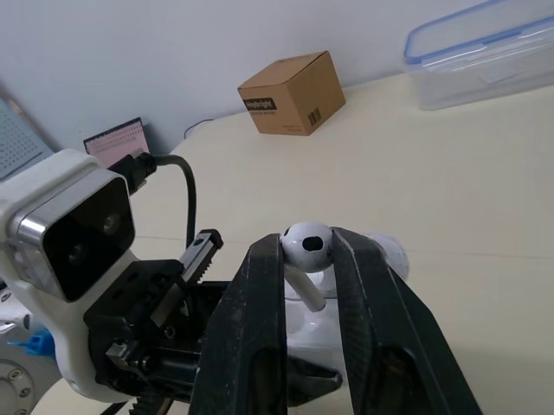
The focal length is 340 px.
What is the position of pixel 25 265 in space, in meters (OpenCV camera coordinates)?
(-0.087, 0.020, 0.116)

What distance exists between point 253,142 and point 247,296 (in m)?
0.562

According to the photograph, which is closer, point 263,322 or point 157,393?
point 263,322

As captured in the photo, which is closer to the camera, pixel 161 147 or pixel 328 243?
pixel 328 243

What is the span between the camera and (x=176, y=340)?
0.141m

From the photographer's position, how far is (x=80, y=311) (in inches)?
5.41

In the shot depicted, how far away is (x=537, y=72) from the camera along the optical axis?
0.354m

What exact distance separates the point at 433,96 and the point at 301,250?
40.2cm

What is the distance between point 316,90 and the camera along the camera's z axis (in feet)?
1.715

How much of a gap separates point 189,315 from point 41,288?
2.30 inches

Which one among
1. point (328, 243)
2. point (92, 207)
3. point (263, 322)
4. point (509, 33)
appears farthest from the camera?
point (509, 33)

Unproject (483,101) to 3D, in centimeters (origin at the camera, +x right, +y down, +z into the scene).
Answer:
(24.6, -12.9, 39.9)

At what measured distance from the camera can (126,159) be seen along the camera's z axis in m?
0.152

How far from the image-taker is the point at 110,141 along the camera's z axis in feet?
3.053

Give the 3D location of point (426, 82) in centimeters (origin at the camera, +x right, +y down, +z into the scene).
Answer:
(17.8, -15.2, 40.1)

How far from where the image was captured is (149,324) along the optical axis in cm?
13.4

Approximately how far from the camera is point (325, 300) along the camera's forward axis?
4.26 inches

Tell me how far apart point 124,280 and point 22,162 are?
1.206m

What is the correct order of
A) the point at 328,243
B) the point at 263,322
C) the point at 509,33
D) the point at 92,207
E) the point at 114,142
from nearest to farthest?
1. the point at 263,322
2. the point at 328,243
3. the point at 92,207
4. the point at 509,33
5. the point at 114,142

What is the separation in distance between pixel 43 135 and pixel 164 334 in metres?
1.286

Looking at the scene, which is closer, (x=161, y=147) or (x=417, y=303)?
(x=417, y=303)

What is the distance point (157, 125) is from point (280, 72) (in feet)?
1.583

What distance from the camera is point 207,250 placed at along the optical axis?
169 mm
